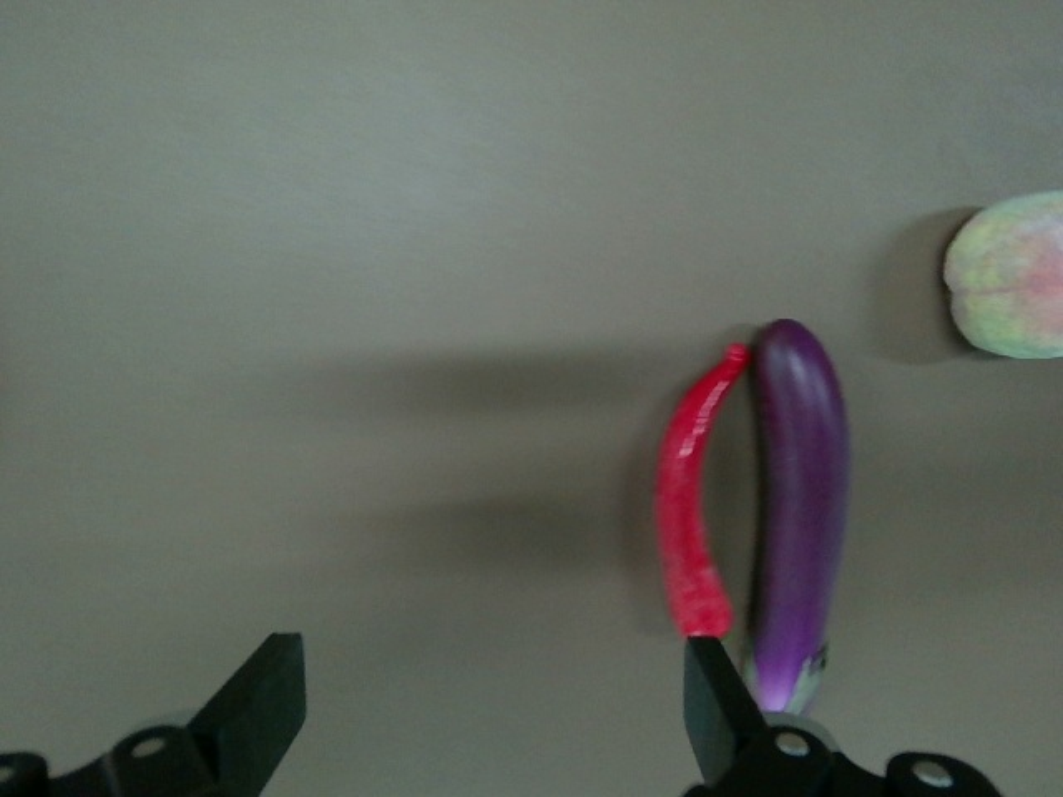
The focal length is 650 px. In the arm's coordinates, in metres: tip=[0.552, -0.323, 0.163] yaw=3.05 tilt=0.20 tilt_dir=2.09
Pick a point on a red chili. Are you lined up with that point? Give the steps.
Red chili: at (700, 601)
Spot straight below the gripper: (476, 448)
Offset right in the image ≈ 0.112 m
Offset up in the image ≈ -0.083 m
Image right, in the arm's axes = (cos(yaw), sin(yaw)) = (cos(3.05), sin(3.05)) = (-0.996, 0.091)
Image up, in the arm's axes = (-sin(yaw), cos(yaw)) = (-0.091, -0.996)
Move = offset right × image right + offset up × image up = 0.112 × (-0.996, 0.091) + (-0.083) × (-0.091, -0.996) = (-0.104, 0.093) m
Target = tip + move = (0.552, -0.323) + (-0.104, 0.093) = (0.448, -0.230) m
Length of the move = √((-0.104)² + 0.093²) = 0.140 m
Lined up (within 0.02 m)? 0.140 ≥ 0.02, so no
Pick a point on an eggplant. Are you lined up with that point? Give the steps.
Eggplant: at (794, 382)
Spot straight below the gripper: (476, 448)
Offset right in the image ≈ 0.153 m
Offset up in the image ≈ 0.032 m
Image right, in the arm's axes = (cos(yaw), sin(yaw)) = (cos(3.05), sin(3.05)) = (-0.996, 0.091)
Image up, in the arm's axes = (-sin(yaw), cos(yaw)) = (-0.091, -0.996)
Move = offset right × image right + offset up × image up = 0.153 × (-0.996, 0.091) + 0.032 × (-0.091, -0.996) = (-0.155, -0.018) m
Target = tip + move = (0.552, -0.323) + (-0.155, -0.018) = (0.397, -0.341) m
Length of the move = √((-0.155)² + (-0.018)²) = 0.156 m
Lined up (within 0.02 m)? 0.156 ≥ 0.02, so no
